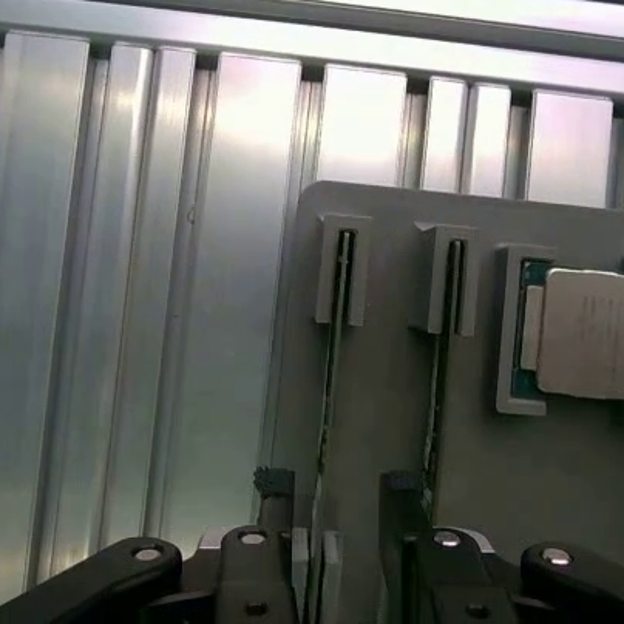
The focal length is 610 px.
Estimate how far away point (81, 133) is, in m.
0.22
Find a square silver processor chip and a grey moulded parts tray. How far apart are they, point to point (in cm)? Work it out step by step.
Square silver processor chip: at (595, 311), depth ~ 20.6 cm
Grey moulded parts tray: at (623, 478), depth ~ 21.7 cm
Offset across the image ~ 6.3 cm
Depth offset = 21.7 - 20.6 = 1.1 cm
Straight-line distance = sqrt(offset across the image**2 + depth offset**2) = sqrt(6.3**2 + 1.1**2) = 6.4 cm
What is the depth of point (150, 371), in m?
0.22
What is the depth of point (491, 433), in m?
0.22
